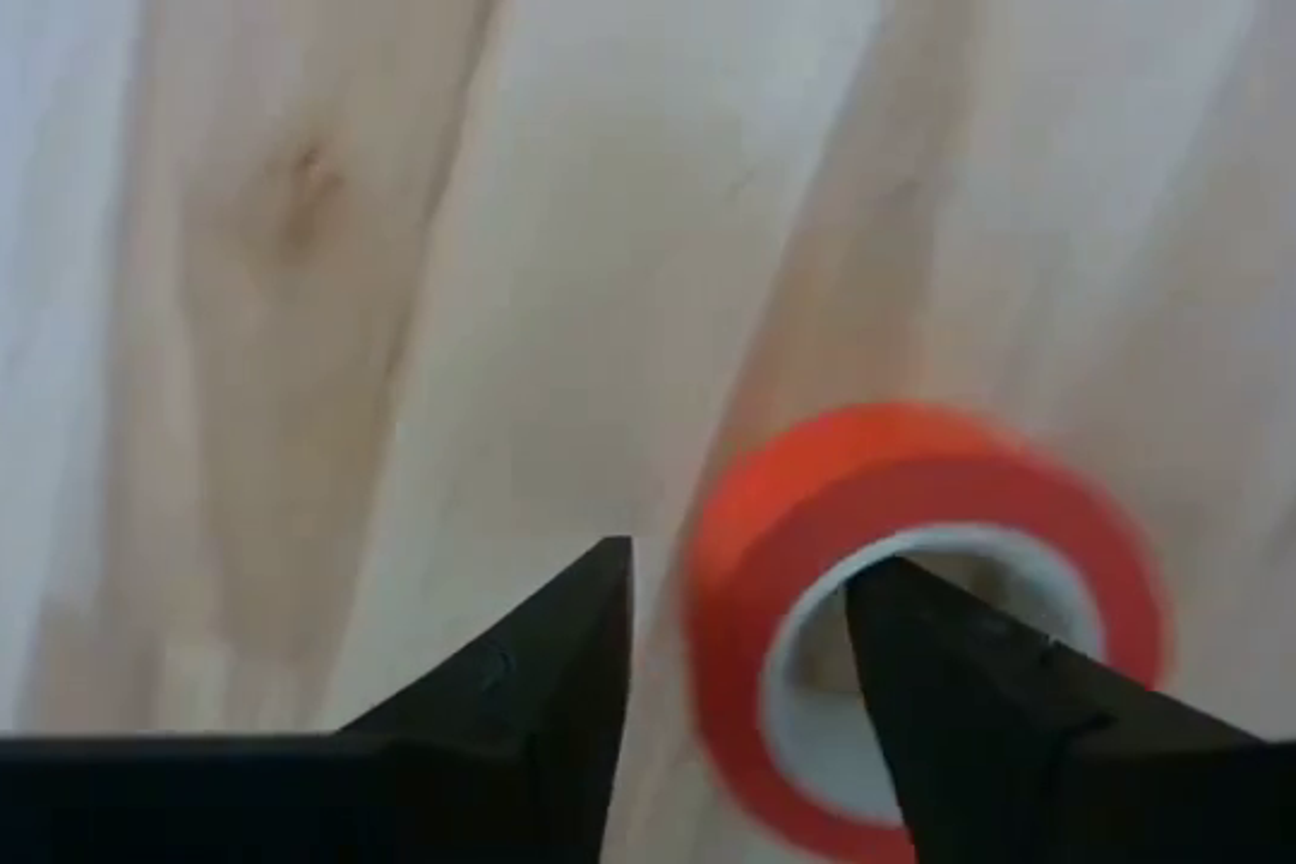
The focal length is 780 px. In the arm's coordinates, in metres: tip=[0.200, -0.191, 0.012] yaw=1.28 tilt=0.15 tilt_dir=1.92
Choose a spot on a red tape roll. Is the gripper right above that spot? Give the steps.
Red tape roll: pixel (934, 471)
Going straight down, the gripper lands at: (743, 575)
Gap right in the picture: about 0.024 m
Gap up in the picture: about 0.017 m
Picture right, in the arm's axes = (cos(yaw), sin(yaw)) = (cos(1.28), sin(1.28)) = (0.287, 0.958)
Picture up, in the arm's axes = (-sin(yaw), cos(yaw)) = (-0.958, 0.287)
Move = gap right * picture right + gap up * picture up = 0.024 * (0.287, 0.958) + 0.017 * (-0.958, 0.287) = (-0.009, 0.028) m
Goal = tip + move = (0.200, -0.191) + (-0.009, 0.028) = (0.191, -0.163) m
Distance to move = sqrt((-0.009)^2 + 0.028^2) = 0.029 m
Lined up (within 0.02 m)? 0.029 >= 0.02, so no
